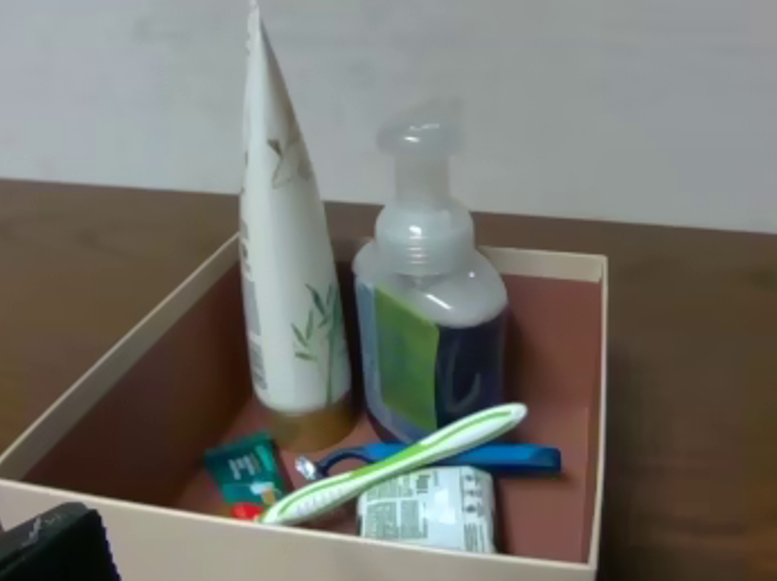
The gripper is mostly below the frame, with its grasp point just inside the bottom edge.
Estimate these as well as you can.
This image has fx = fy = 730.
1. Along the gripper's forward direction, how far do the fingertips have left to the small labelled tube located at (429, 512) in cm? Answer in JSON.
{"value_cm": 15.6}
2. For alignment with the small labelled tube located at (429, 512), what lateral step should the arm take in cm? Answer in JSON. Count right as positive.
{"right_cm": -0.9}
